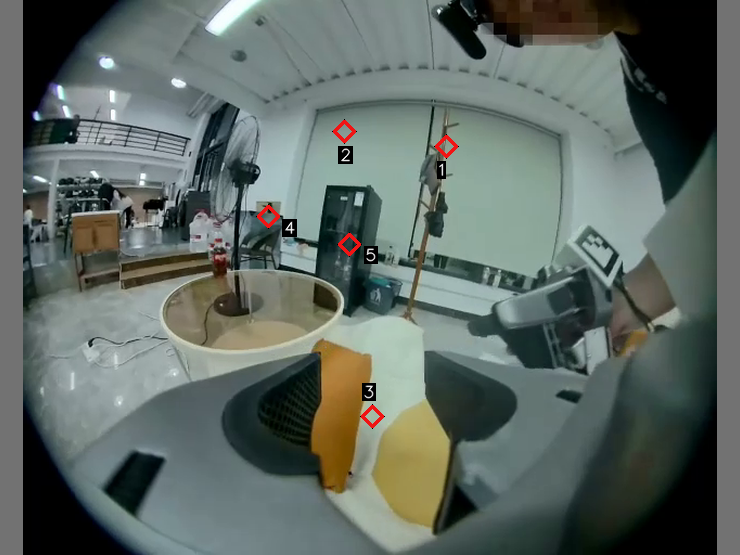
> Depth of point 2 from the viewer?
1.81 m.
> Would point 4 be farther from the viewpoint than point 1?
Yes.
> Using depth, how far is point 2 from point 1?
1.36 m.
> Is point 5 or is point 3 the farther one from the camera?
Point 5.
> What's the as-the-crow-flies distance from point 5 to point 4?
1.37 m.
